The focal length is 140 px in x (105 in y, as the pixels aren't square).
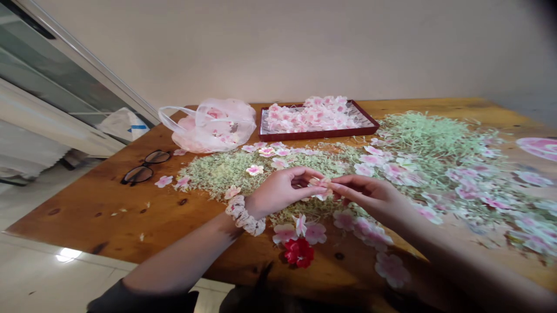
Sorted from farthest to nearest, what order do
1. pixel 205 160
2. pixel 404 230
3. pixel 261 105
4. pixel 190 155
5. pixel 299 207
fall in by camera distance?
pixel 261 105 → pixel 190 155 → pixel 205 160 → pixel 299 207 → pixel 404 230

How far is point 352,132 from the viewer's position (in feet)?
1.229

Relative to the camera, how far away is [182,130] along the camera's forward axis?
33.3 centimetres

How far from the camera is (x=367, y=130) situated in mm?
371

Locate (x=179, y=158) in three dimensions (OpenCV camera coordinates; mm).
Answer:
(-287, 4, 398)

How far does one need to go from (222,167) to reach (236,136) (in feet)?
0.457

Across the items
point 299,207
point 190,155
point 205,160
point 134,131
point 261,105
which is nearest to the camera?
point 299,207

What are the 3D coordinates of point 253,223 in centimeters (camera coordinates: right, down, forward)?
(-2.8, 10.2, 15.7)

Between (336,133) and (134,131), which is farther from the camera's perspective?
(134,131)

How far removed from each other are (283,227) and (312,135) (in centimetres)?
29.7

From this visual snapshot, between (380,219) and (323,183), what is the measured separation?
0.280 ft

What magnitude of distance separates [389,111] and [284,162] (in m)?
0.453

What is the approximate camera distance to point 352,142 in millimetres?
376

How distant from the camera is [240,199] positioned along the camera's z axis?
7.03 inches

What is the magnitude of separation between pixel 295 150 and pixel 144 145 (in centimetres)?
50.1

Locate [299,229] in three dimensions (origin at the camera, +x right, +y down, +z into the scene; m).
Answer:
(0.033, 0.144, 0.204)

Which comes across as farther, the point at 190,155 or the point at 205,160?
the point at 190,155

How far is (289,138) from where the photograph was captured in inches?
15.63

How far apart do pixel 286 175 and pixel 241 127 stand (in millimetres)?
329

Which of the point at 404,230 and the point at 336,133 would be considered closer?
the point at 404,230

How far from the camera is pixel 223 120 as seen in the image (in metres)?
0.310

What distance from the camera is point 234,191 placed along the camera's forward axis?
29.0cm

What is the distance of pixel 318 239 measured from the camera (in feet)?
0.713
